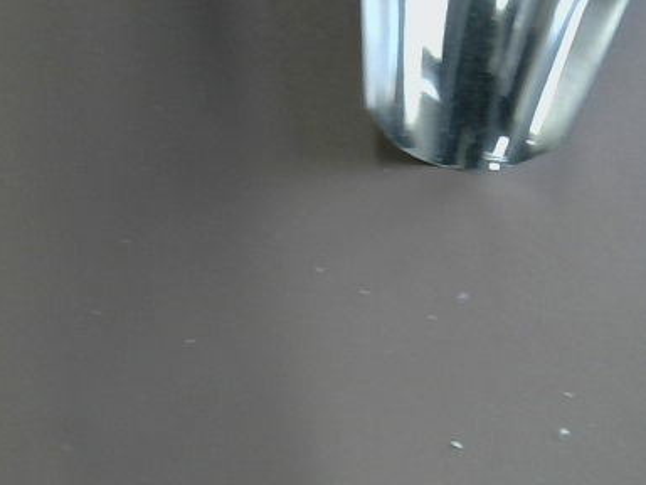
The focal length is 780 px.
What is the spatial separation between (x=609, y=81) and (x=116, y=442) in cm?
22.7

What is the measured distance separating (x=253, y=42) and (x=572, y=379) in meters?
0.17

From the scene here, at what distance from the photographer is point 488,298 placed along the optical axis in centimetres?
28.6

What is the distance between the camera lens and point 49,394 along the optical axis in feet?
0.98

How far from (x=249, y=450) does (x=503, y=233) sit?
126mm

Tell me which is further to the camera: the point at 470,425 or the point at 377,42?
the point at 470,425

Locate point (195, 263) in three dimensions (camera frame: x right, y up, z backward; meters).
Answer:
(-0.047, -0.008, -0.294)

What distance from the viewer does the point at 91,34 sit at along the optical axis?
0.969 ft

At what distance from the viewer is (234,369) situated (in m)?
0.29

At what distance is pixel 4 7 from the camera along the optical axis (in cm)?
29.7

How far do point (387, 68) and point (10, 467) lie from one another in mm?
204

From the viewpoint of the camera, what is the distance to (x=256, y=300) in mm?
292

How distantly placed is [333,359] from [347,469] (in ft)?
0.14

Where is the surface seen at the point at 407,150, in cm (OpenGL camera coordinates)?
(3.0, 3.2, -27.4)

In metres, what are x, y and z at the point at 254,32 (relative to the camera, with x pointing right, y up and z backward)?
(-0.024, 0.076, -0.291)

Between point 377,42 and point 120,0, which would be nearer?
point 377,42

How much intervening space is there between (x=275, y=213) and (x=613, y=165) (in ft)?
0.41

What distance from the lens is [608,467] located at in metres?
0.28

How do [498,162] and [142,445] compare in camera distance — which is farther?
[142,445]

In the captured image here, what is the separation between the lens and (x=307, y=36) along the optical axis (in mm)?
290

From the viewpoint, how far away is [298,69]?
11.43 inches
